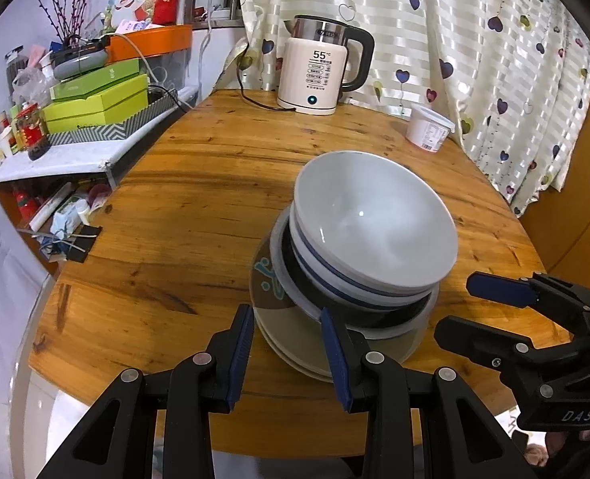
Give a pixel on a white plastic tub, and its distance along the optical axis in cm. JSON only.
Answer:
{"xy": [429, 127], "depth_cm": 45.2}

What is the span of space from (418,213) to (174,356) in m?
0.214

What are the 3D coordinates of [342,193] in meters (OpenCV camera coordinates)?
(0.035, -0.034, 0.174)

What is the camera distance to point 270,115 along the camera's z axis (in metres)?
0.475

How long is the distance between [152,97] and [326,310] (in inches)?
24.66

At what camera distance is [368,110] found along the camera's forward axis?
2.077 ft

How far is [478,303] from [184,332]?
12.43 inches

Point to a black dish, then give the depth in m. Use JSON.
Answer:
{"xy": [371, 321], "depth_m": 0.135}

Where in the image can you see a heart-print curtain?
[508, 61]

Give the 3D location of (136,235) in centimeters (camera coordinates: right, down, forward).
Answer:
(-16.9, -0.6, 22.4)

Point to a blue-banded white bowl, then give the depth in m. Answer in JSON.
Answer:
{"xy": [327, 273], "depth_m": 0.121}

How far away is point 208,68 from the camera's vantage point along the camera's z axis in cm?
60.7

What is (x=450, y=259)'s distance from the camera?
12.6cm

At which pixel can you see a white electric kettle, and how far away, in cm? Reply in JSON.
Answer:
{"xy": [319, 73], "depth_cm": 44.2}

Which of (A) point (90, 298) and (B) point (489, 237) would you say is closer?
(A) point (90, 298)

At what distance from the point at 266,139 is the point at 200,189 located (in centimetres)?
16.7

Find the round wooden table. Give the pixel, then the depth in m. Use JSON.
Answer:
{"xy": [175, 237], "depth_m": 0.230}

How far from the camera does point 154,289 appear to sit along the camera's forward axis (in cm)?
18.9

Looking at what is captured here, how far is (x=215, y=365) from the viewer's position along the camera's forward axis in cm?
7.4

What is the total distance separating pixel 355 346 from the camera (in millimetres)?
87

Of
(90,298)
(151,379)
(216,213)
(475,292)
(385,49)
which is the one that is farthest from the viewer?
(385,49)

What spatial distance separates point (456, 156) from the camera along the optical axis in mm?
550

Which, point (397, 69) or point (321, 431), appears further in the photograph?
point (397, 69)
